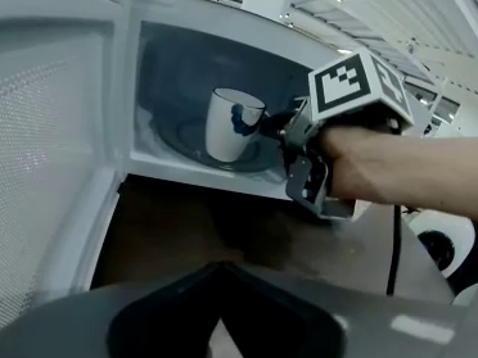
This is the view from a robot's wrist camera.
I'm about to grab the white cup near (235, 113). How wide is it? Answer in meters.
0.071 m
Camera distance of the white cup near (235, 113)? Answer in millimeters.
248 mm
